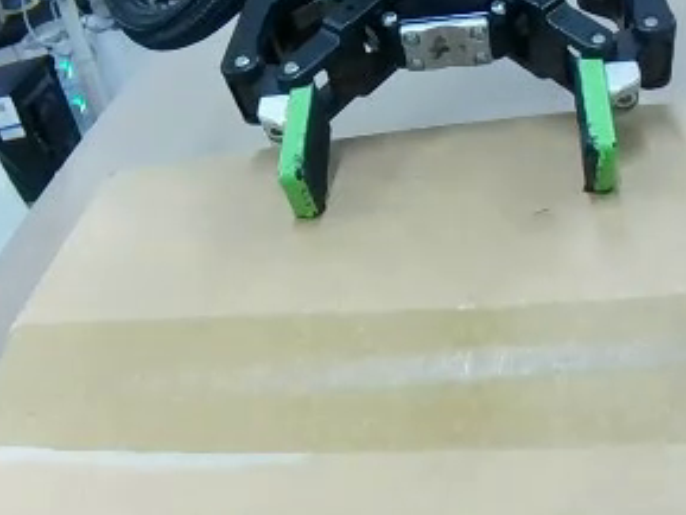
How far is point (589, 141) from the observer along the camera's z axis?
243 millimetres

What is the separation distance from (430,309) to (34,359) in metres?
0.12

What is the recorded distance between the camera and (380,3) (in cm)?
28.5

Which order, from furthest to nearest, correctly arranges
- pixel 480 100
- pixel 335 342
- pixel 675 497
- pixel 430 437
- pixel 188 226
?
pixel 480 100 > pixel 188 226 > pixel 335 342 > pixel 430 437 > pixel 675 497

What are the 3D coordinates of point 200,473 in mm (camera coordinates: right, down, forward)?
(-34, 50, 195)

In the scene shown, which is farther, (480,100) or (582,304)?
(480,100)

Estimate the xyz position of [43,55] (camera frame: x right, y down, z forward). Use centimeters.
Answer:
(-83.9, -56.1, 226.4)

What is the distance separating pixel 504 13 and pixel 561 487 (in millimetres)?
169

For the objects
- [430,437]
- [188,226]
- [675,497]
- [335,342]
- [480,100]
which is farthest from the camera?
[480,100]

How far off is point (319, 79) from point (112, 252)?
0.293ft

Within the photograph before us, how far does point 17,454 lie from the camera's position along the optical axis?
0.696 feet

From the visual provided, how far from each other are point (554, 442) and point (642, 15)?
149 millimetres

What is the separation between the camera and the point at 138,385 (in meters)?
0.23

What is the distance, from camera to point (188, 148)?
57.9 cm

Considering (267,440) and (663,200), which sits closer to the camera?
(267,440)

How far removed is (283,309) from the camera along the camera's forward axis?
0.24 meters

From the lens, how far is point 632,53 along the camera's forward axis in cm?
25.6

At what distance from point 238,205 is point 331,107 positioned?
45 mm

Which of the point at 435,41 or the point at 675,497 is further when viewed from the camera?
the point at 435,41

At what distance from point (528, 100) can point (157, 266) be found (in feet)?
1.08

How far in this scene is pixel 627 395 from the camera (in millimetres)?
186

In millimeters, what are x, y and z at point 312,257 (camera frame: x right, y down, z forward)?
(-9, 0, 254)

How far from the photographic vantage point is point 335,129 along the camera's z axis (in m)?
0.56
